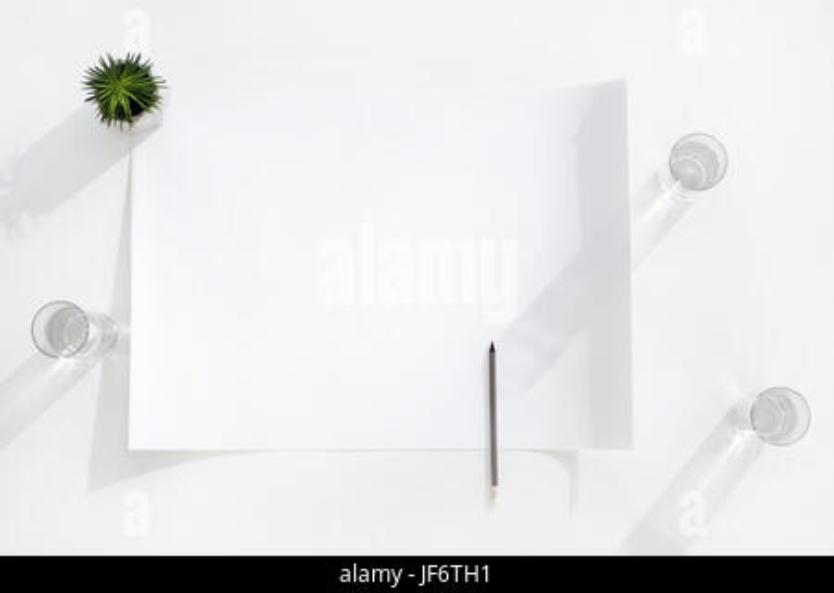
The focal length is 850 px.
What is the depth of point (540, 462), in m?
0.993
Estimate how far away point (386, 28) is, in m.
1.008
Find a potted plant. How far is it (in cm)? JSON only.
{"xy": [123, 89], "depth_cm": 95.3}
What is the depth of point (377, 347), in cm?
97.9
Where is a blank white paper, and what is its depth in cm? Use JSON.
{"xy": [382, 271], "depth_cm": 97.9}
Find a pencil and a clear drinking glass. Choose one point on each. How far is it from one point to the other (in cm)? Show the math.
Pencil: at (493, 425), depth ≈ 97.0 cm
Clear drinking glass: at (71, 330), depth ≈ 96.5 cm
Gap across the image ≈ 49.1 cm
Depth gap = 97.0 − 96.5 = 0.5 cm
Distance = √(gap across the image² + depth gap²) = √(49.1² + 0.5²) = 49.1 cm
